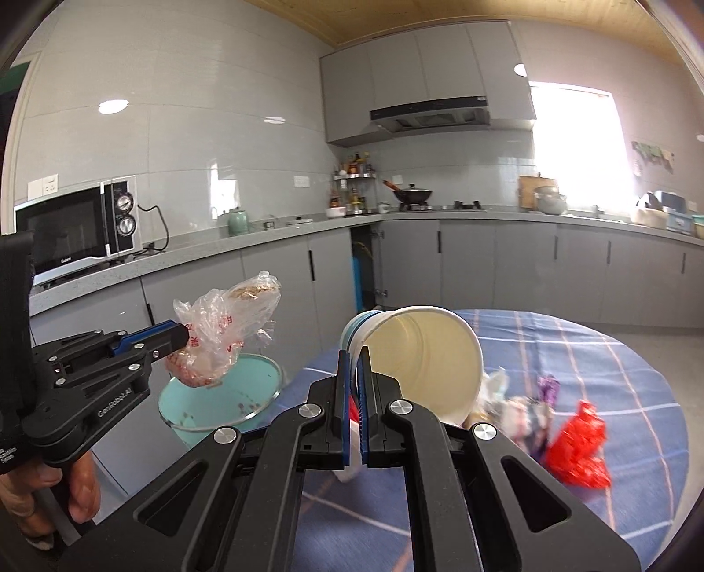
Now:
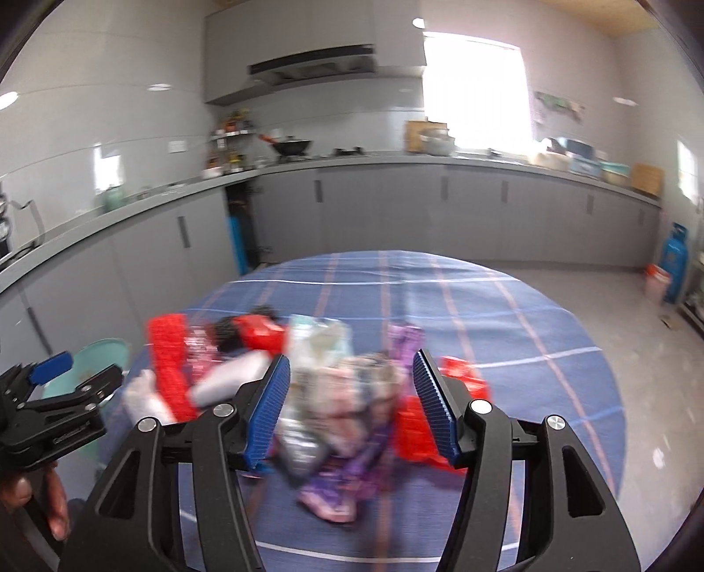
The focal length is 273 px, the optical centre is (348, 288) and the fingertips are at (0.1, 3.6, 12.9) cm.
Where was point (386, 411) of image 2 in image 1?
[541, 437]
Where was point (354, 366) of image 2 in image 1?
[525, 403]
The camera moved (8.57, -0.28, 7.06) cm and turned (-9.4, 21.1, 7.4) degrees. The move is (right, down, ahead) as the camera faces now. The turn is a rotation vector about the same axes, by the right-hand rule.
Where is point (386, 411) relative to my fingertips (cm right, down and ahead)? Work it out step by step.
In image 1: (541, 437)
Lens distortion: too large to triangulate
Estimated depth: about 17.1 cm
Right of the camera: about 2.6 cm
Down from the camera: about 8.3 cm
Offset = (right, down, depth) - fingertips = (2.6, 8.3, 17.1) - (0.1, 3.6, 12.9) = (2.5, 4.7, 4.2) cm
If I closed now, would that point be between the fingertips? no
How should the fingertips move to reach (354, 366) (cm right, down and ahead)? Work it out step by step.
In image 1: (525, 403)
Lens distortion: too large to triangulate
Estimated depth: about 19.0 cm
Right of the camera: about 0.5 cm
Down from the camera: about 5.6 cm
Offset = (right, down, depth) - fingertips = (0.5, 5.6, 19.0) - (0.1, 3.6, 12.9) = (0.4, 2.0, 6.1) cm
If I closed now, would that point be between the fingertips? no
